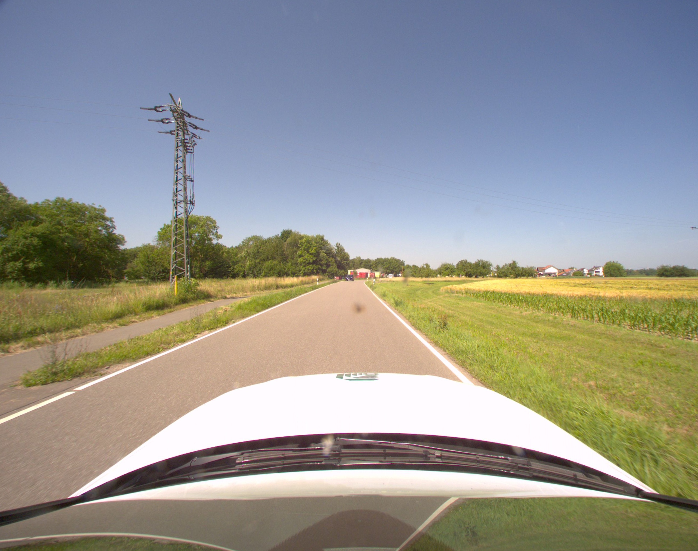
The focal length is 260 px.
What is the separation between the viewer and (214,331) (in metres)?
7.27

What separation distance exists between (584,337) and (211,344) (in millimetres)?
11767

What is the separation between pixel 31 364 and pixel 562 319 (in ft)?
58.0

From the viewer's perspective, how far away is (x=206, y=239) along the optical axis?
6016 cm

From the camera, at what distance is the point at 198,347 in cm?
573

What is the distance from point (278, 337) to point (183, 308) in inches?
460

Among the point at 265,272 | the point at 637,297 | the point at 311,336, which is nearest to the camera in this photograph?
the point at 311,336

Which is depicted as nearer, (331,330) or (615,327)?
(331,330)

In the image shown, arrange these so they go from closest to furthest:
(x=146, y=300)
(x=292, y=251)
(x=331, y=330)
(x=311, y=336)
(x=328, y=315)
(x=311, y=336) < (x=331, y=330) < (x=328, y=315) < (x=146, y=300) < (x=292, y=251)

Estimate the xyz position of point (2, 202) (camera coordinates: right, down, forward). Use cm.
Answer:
(-3884, -780, 2890)

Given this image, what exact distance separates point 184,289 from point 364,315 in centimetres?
1443

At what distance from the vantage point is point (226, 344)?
5.86 m

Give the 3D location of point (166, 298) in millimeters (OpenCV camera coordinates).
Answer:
(-10849, 1412, 15106)

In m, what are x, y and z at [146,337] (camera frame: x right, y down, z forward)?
(-5.26, 1.60, 6.62)

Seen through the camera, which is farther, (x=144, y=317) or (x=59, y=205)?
(x=59, y=205)

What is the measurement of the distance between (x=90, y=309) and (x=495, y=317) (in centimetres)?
1782

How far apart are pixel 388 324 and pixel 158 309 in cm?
1242

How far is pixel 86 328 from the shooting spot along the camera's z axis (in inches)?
332

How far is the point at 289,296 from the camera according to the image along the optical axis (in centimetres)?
1731

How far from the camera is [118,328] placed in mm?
9347

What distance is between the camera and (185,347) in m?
5.67

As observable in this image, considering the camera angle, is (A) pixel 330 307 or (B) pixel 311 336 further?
(A) pixel 330 307

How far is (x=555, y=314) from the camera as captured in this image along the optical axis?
13382mm
